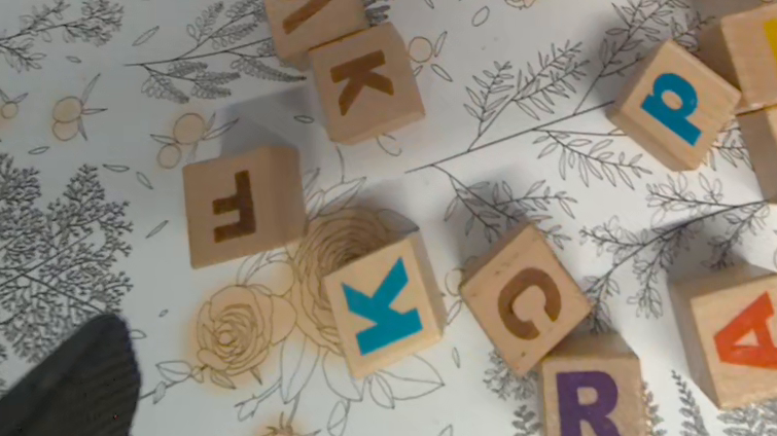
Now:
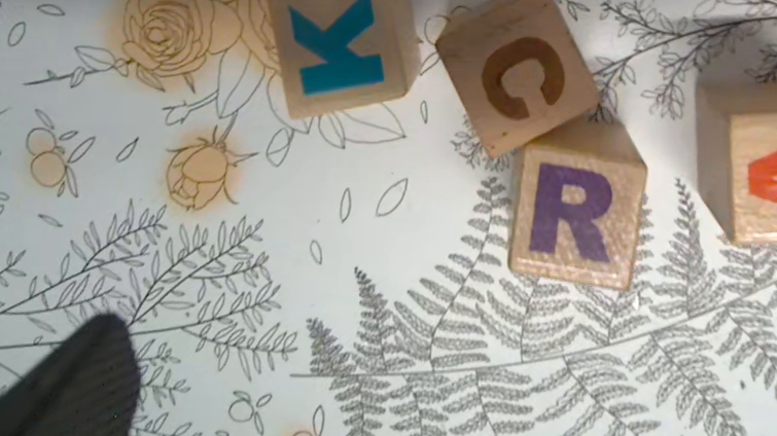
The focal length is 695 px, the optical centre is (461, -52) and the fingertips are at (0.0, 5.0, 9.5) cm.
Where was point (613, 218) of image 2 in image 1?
[623, 409]
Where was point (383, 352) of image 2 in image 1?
out of view
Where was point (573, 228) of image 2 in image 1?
[593, 426]
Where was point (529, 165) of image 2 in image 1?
[548, 377]
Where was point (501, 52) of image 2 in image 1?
[509, 285]
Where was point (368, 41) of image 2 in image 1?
[406, 298]
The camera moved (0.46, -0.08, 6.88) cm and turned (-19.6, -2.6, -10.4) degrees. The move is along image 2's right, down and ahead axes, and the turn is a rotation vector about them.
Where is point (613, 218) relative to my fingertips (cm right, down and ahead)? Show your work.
In image 1: (623, 409)
Lens distortion: small, but non-square pixels can throw off triangulation
Estimated depth ≈ 16.2 cm
Right of the camera ≈ 3.5 cm
Down from the camera ≈ 5.9 cm
From the fingertips = (right, down, depth) − fingertips = (3.5, 5.9, 16.2) − (0.0, 5.0, 9.5) = (3.5, 0.9, 6.7) cm
Between the fingers? no
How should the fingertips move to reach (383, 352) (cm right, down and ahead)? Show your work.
In image 1: out of view, so can't triangulate
Estimated depth ≈ 19.7 cm
Right of the camera ≈ -2.2 cm
Down from the camera ≈ 10.7 cm
From the fingertips = (right, down, depth) − fingertips = (-2.2, 10.7, 19.7) − (0.0, 5.0, 9.5) = (-2.2, 5.7, 10.2) cm
Between the fingers? no
